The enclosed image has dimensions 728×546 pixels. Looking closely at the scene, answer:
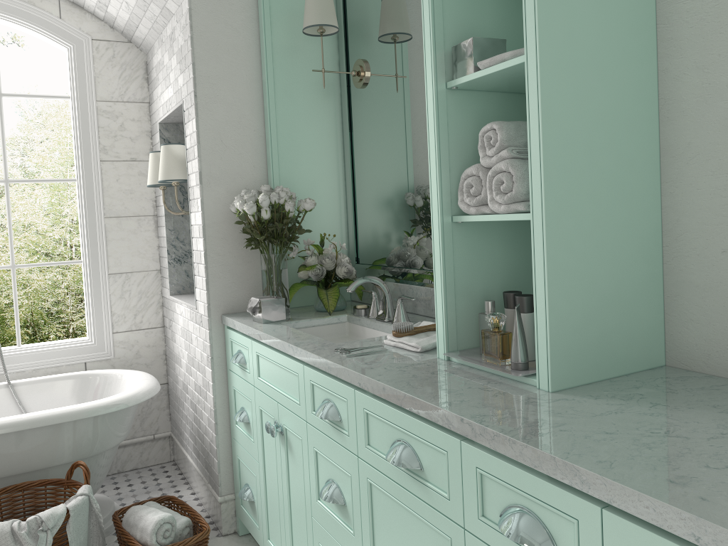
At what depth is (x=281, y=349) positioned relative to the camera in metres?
2.46

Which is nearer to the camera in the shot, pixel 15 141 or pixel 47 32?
pixel 47 32

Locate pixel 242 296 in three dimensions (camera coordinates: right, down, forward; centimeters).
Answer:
(-63, 26, 326)

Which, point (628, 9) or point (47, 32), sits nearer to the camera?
point (628, 9)

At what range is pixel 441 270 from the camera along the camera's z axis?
1.97 m

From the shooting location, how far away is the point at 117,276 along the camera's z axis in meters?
4.11

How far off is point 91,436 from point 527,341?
2.33 metres

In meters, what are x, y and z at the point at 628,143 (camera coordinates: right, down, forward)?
(0.71, -0.28, 1.70)

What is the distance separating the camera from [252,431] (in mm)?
2922

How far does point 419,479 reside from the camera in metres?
1.63

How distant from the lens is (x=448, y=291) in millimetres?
1973

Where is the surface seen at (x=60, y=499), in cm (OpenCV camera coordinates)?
(-137, 114, 285)

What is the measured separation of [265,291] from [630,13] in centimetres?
200

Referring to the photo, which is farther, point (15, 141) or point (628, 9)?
point (15, 141)

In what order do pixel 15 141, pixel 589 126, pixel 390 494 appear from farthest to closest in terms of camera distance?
pixel 15 141
pixel 390 494
pixel 589 126

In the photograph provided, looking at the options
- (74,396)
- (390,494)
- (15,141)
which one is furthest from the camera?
(15,141)

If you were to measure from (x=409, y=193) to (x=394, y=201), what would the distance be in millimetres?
141

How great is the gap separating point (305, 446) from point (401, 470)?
702 mm

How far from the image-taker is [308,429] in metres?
2.29

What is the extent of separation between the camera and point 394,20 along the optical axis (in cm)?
293

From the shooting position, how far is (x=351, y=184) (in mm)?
3395

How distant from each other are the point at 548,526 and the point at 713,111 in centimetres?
111

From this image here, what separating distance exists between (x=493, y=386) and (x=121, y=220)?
3159mm
